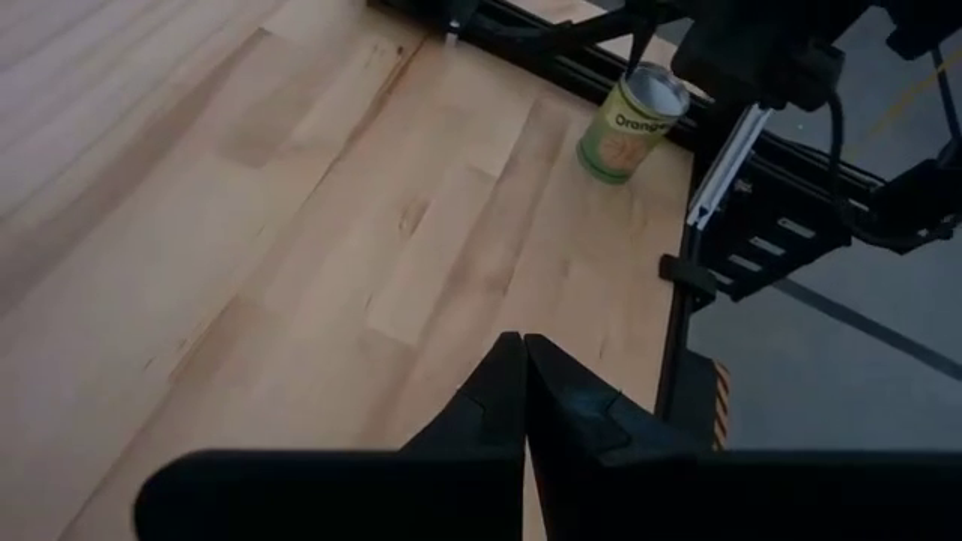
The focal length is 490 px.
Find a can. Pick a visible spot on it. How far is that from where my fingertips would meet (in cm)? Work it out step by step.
Where the fingertips would meet: pixel (529, 360), depth ~ 11.0 cm
Can: pixel (647, 102), depth ~ 43.3 cm
Forward = object depth - fingertip depth = 43.3 - 11.0 = 32.3 cm
Right of the fingertips ~ 13.5 cm
Down from the fingertips ~ -17.3 cm
Straight-line distance = sqrt(forward**2 + right**2 + down**2) = sqrt(32.3**2 + 13.5**2 + (-17.3)**2) = 39.0 cm
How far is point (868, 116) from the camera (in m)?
2.346
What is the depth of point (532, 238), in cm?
45.4
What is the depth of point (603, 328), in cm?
43.1
